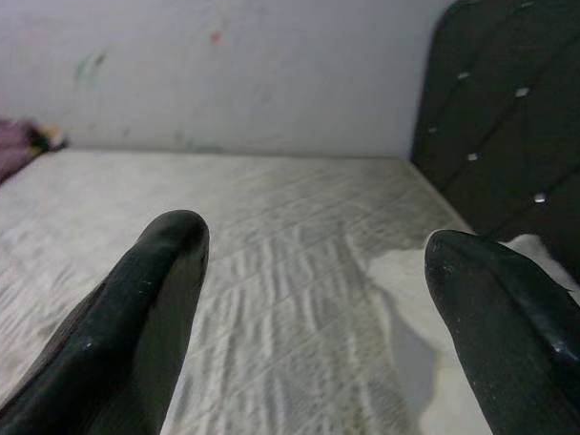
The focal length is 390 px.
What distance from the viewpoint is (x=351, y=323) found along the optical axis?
65.9 centimetres

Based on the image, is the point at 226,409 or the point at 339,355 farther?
the point at 339,355

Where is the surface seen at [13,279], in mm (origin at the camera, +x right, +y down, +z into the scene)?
(-514, 115, 727)

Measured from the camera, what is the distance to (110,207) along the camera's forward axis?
38.66 inches

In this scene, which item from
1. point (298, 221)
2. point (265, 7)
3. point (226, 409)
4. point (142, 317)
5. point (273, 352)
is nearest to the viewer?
point (142, 317)

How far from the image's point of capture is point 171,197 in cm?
104.4

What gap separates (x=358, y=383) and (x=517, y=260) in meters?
0.533

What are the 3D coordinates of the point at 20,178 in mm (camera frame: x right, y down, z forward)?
(-774, -111, 1116)

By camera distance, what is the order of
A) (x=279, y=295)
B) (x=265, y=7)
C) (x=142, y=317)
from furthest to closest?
(x=265, y=7) > (x=279, y=295) > (x=142, y=317)

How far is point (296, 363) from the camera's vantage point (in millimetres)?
578

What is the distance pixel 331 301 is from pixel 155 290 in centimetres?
66.0

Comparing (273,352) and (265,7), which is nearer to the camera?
(273,352)

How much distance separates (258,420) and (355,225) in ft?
1.808

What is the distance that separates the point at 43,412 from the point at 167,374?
0.028 metres

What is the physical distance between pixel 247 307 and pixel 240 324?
4.2cm

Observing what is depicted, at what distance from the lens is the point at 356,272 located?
0.787m

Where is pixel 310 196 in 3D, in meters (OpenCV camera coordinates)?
(0.057, -0.058, 1.084)

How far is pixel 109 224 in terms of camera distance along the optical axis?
35.88 inches

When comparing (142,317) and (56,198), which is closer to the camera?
(142,317)

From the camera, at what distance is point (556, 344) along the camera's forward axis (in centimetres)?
5.8

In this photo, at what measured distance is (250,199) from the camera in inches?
41.40

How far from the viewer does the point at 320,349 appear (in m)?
0.605

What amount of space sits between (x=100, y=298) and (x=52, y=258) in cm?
85.4
